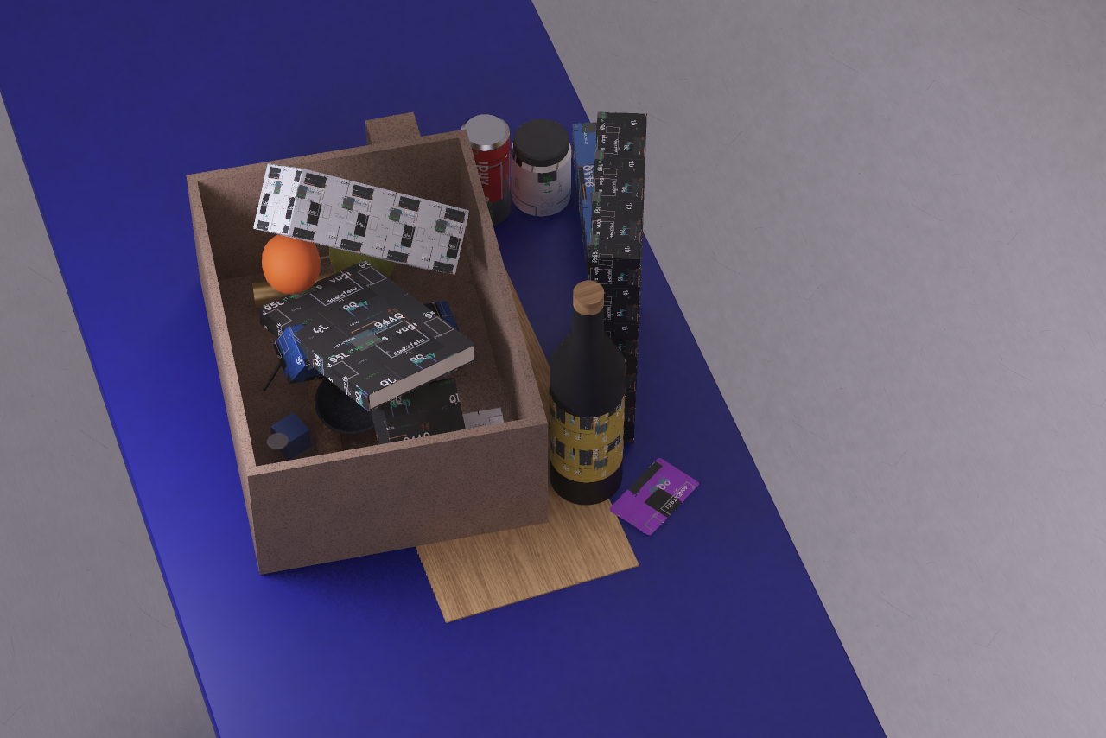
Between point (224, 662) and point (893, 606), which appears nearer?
point (224, 662)

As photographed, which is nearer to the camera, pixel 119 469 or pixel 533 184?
pixel 533 184

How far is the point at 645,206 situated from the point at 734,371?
33.3 centimetres

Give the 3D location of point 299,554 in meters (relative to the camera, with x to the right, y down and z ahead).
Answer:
(-0.257, 0.188, 3.303)

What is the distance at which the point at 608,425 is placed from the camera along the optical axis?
10.737ft

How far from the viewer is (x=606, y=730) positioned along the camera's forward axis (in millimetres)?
3205

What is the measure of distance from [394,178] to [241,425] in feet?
1.29

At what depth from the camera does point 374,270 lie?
3.42 metres

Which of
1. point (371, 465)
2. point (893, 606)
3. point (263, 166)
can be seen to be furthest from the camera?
point (893, 606)

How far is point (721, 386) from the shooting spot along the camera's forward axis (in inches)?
181.96

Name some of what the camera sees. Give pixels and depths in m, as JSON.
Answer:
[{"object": "box", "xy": [360, 219], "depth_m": 3.308}, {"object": "coin", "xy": [277, 441], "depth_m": 3.376}]

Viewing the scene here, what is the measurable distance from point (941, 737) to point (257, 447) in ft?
4.10

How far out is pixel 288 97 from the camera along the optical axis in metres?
3.72

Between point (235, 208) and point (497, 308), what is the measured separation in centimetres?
31.1

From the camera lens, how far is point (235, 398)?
3240 millimetres

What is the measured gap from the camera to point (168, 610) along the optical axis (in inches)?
172.72

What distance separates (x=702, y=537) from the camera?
10.981 ft

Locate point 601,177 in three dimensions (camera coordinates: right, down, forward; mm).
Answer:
(49, -191, 3246)
